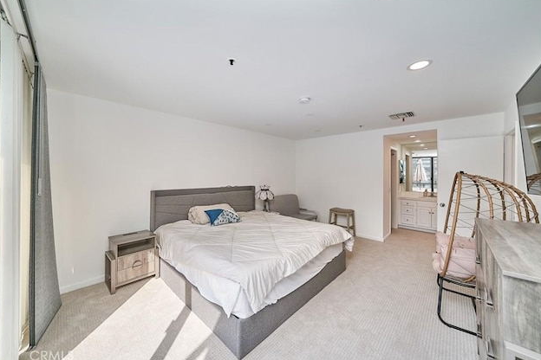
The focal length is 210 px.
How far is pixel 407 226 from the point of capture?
555 centimetres

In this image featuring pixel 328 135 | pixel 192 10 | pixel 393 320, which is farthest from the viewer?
pixel 328 135

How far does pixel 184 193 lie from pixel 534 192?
3964mm

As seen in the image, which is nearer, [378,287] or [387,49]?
[387,49]

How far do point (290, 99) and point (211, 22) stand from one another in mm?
1542

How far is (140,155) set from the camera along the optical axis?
308cm

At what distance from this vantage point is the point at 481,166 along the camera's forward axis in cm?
343

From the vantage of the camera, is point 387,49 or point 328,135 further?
point 328,135

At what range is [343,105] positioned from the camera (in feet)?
9.72

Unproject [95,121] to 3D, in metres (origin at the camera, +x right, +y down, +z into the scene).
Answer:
(-2.25, -0.75, 2.71)

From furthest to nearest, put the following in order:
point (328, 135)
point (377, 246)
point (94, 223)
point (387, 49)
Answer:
point (328, 135) → point (377, 246) → point (94, 223) → point (387, 49)

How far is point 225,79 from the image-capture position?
83.8 inches

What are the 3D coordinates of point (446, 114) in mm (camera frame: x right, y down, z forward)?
(2815, -1049, 3443)

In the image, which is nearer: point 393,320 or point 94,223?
point 393,320

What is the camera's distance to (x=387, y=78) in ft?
7.00

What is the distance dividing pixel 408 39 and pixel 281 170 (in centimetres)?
418

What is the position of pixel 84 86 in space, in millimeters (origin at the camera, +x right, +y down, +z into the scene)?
(-2083, -1043, 2347)

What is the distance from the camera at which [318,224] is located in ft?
10.4

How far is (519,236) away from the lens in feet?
4.10

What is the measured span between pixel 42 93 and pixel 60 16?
33.4 inches

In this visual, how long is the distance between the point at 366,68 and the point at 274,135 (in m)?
3.39

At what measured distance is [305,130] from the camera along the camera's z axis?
4.61m

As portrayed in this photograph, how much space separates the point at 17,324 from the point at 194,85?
233cm
